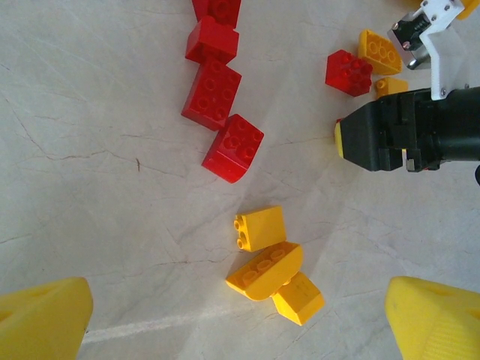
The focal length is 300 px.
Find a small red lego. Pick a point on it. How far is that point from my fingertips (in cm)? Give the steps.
Where the fingertips would meet: at (238, 292), depth ≈ 9.3 cm
Small red lego: at (212, 94), depth ≈ 22.7 cm
Forward = object depth − fingertip depth = 22.7 − 9.3 = 13.4 cm
Right of the fingertips ≈ -1.9 cm
Down from the fingertips ≈ -10.2 cm
Distance = √(forward² + right² + down²) = √(13.4² + (-1.9)² + (-10.2)²) = 16.9 cm
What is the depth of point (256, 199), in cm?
26.6
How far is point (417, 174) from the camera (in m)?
0.388
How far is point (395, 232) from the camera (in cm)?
36.0
